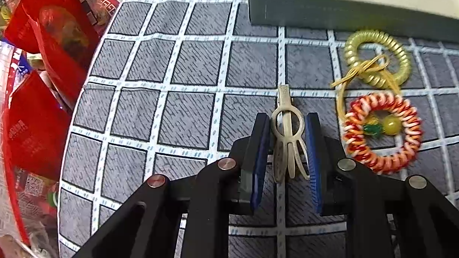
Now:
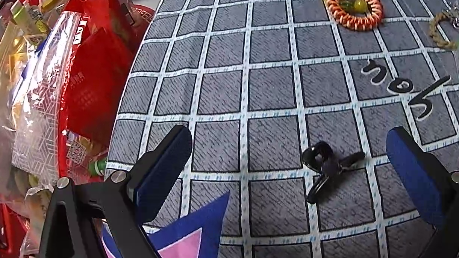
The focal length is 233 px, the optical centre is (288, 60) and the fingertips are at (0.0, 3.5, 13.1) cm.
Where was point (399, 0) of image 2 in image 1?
[438, 103]
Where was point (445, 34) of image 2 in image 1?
out of view
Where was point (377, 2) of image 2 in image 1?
[416, 125]
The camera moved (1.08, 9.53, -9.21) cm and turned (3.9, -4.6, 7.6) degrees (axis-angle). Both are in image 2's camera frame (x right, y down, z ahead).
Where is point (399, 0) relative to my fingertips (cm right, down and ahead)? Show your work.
Same point in image 1: (438, 103)
Lens distortion: too large to triangulate
Estimated depth ≈ 23.4 cm
Right of the camera ≈ 12.5 cm
Down from the camera ≈ -6.8 cm
Offset = (right, down, depth) − fingertips = (12.5, -6.8, 23.4) − (0.0, 3.5, 13.1) = (12.5, -10.3, 10.3) cm
Would the fingertips close on that exact spot? no
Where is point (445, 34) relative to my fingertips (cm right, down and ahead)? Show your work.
Same point in image 1: out of view, so can't triangulate
Estimated depth ≈ 20.1 cm
Right of the camera ≈ 16.4 cm
Down from the camera ≈ -2.7 cm
Offset = (right, down, depth) − fingertips = (16.4, -2.7, 20.1) − (0.0, 3.5, 13.1) = (16.4, -6.2, 7.0) cm
Would the fingertips close on that exact spot? no
